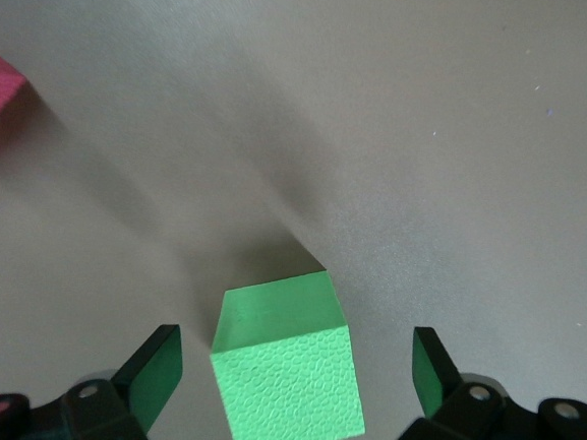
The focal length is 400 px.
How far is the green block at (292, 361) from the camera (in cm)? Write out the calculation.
Actual span ≈ 5.9 cm
Endpoints: (216, 374), (351, 352)
Apparent span = √((351 - 216)² + (374 - 352)²) = 137 px
Depth = focal length × actual span / apparent span = 400 × 5.9 / 137 = 17.2 cm
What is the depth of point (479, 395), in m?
0.103
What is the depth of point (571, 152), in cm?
23.1
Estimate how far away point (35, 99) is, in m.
0.190
